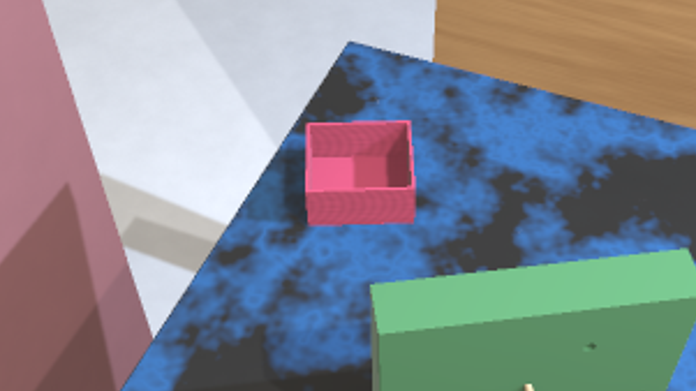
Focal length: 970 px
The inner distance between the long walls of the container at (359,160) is 5.6 centimetres.
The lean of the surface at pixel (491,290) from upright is 90°.
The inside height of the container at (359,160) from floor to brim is 3.0 centimetres.
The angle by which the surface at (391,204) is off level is 90°.
